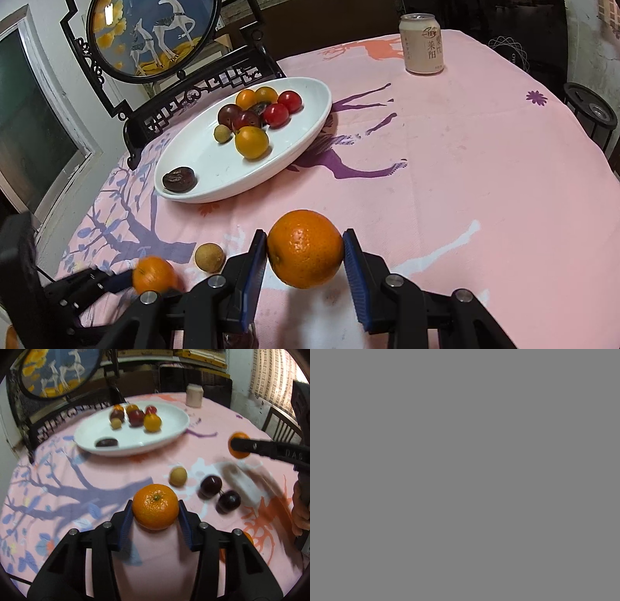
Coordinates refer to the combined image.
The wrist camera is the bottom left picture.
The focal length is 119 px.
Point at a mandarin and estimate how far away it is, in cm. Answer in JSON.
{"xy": [155, 512], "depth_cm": 9.4}
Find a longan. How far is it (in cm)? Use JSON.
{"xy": [178, 476], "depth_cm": 14.6}
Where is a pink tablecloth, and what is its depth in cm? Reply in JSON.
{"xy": [97, 473], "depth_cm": 17.3}
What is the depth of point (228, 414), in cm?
35.9
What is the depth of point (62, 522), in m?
0.114
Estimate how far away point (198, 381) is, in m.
1.553
